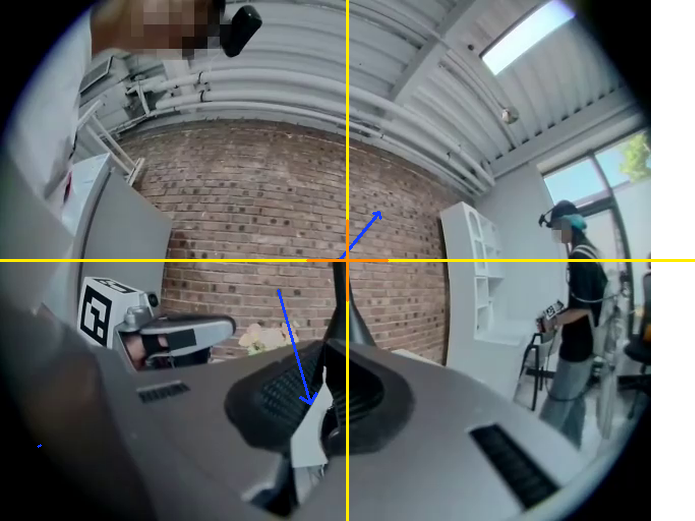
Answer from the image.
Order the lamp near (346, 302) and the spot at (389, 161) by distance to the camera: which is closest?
Should be the lamp near (346, 302).
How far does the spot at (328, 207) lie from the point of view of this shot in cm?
I'd say 100.9 centimetres.
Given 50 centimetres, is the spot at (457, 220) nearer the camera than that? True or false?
False.
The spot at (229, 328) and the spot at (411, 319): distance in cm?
124.5 centimetres or so.
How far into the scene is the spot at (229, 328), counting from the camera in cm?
Looks like 15.7 centimetres.
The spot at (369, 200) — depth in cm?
The depth is 112.9 centimetres.
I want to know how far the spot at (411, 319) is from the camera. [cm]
I'd say 105.9 centimetres.
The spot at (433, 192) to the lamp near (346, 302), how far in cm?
My estimate is 182.6 centimetres.
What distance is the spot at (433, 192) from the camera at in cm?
It's roughly 145.5 centimetres from the lens.
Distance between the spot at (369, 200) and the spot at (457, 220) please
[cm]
I'd say 85.5 centimetres.
